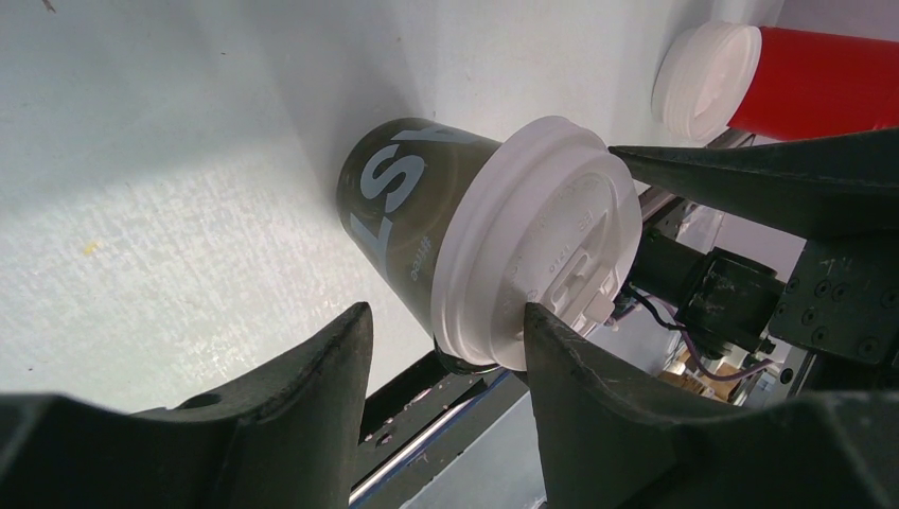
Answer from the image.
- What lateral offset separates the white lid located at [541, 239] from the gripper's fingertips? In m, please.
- My estimate is 0.028 meters to the right.
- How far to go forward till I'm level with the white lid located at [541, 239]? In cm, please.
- Approx. 0.9 centimeters.
